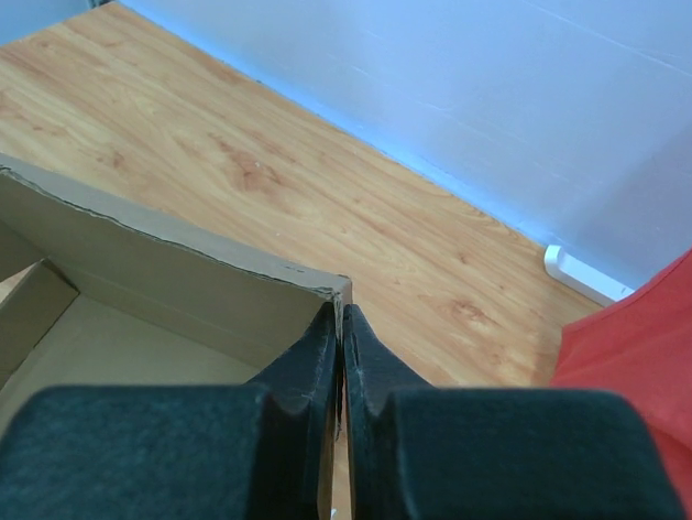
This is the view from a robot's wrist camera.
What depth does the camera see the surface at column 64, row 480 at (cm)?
3.4 cm
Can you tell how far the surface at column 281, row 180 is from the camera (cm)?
54.7 cm
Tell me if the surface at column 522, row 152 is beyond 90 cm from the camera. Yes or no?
no
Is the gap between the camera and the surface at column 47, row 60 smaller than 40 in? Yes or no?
yes
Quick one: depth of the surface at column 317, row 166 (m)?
0.569 m
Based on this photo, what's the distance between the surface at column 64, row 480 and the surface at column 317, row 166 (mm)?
553 mm
